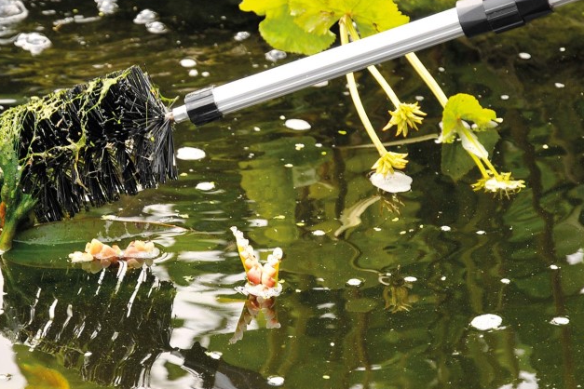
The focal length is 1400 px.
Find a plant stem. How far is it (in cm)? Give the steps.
Location: (357, 97)
Edge pixels: (338, 22), (380, 155)
Size in pixels = sqrt((380 - 338)^2 + (155 - 22)^2) = 139 px
Physical size ≈ 13.7 cm
Depth = focal length * physical size / size in pixels = 1400 * 13.7 / 139 = 138.0 cm
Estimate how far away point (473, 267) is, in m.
1.232
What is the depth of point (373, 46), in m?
1.190
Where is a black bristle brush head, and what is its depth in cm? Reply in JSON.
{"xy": [85, 146], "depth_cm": 122.3}
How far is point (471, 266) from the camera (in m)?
1.234
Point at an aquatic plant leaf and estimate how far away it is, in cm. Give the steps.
Location: (347, 2)
Edge pixels: (290, 5), (392, 0)
Size in pixels = sqrt((392 - 290)^2 + (5 - 0)^2) = 102 px
Physical size ≈ 9.8 cm
Depth = focal length * physical size / size in pixels = 1400 * 9.8 / 102 = 134.5 cm
